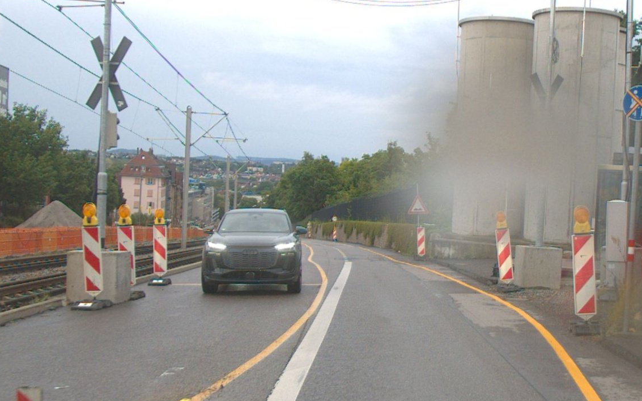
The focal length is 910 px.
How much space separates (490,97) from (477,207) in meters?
4.10

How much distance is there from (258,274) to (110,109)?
4.18 metres

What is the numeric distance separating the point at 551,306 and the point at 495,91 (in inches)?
809

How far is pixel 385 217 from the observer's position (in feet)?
220

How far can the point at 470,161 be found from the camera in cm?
3554

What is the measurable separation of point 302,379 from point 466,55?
28.8m

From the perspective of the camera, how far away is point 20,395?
180 inches

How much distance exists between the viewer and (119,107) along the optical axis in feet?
54.0

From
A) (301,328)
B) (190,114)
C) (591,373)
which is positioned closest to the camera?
(591,373)

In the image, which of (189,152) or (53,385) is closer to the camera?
(53,385)

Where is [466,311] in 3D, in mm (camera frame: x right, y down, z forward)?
(2358, 1723, 14659)

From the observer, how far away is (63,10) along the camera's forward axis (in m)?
20.0

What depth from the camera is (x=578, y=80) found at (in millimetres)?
31925

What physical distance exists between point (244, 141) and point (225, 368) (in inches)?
1663

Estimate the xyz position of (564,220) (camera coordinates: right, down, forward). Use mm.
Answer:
(8710, 659, 32134)

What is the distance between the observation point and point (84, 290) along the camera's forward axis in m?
16.0

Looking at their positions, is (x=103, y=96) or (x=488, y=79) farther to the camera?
(x=488, y=79)

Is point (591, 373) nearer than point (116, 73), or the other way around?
point (591, 373)

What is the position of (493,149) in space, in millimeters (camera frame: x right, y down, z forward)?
(6695, -1902, 35053)

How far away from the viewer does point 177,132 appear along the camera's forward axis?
5108cm

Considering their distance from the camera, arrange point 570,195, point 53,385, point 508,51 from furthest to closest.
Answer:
point 508,51 > point 570,195 > point 53,385

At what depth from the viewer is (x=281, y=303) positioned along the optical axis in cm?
1620

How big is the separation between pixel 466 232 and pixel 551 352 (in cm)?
2546
